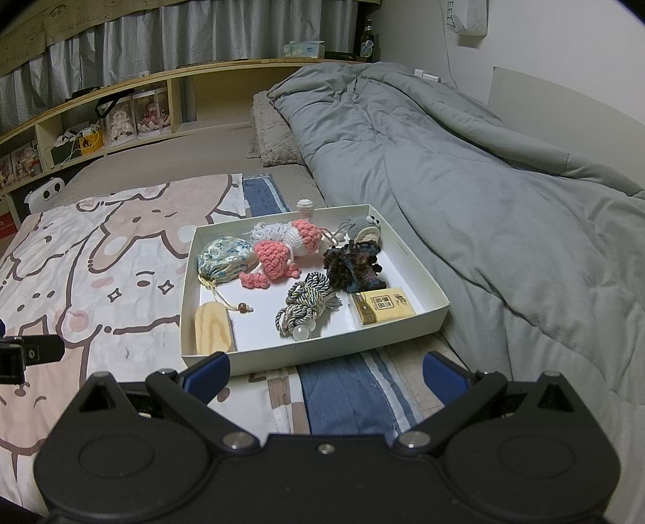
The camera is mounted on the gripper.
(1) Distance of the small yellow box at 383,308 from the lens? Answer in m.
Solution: 0.365 meters
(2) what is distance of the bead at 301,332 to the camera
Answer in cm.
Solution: 33.4 centimeters
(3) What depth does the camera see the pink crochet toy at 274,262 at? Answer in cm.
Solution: 41.4 centimeters
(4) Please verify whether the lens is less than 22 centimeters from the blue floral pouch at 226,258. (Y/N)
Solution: N
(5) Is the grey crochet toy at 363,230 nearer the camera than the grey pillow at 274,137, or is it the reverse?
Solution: the grey crochet toy
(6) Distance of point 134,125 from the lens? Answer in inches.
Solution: 40.1 inches
